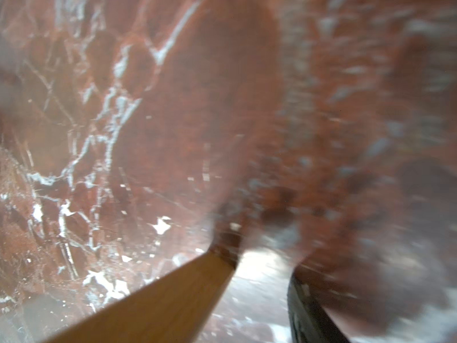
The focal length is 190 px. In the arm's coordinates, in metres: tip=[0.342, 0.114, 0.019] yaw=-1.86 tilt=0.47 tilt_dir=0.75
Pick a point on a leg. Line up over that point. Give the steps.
Leg: pixel (156, 302)
Where the gripper would land: (232, 284)
Gap right in the image: about -0.014 m
Gap up in the image: about 0.016 m, after correcting for the viewing angle (in raw pixels, the point is below the landing spot)
Image right, in the arm's axes = (cos(yaw), sin(yaw)) = (cos(-1.86), sin(-1.86)) = (-0.285, -0.958)
Image up, in the arm's axes = (-sin(yaw), cos(yaw)) = (0.958, -0.285)
Move = gap right * image right + gap up * image up = -0.014 * (-0.285, -0.958) + 0.016 * (0.958, -0.285) = (0.019, 0.009) m
New position = tip + move = (0.342, 0.114) + (0.019, 0.009) = (0.361, 0.123) m
Distance to move = sqrt(0.019^2 + 0.009^2) = 0.021 m
Lined up before the move (within 0.02 m)? 0.021 >= 0.02, so no
